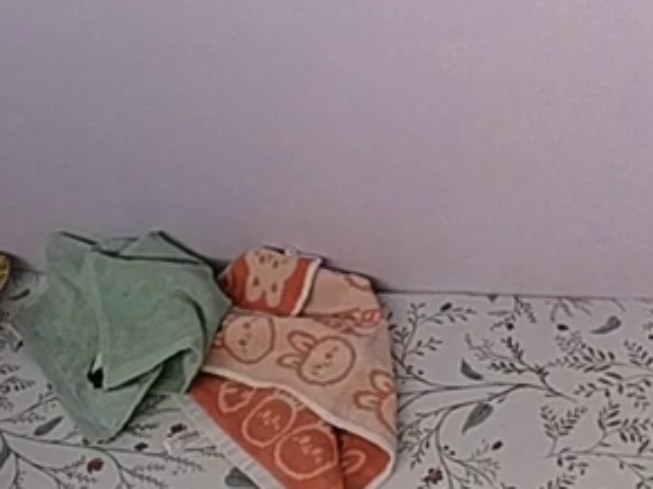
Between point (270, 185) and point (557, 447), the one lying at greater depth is point (270, 185).
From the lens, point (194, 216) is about 70cm away.
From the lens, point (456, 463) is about 53cm away.
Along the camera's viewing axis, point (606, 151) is 53cm out.
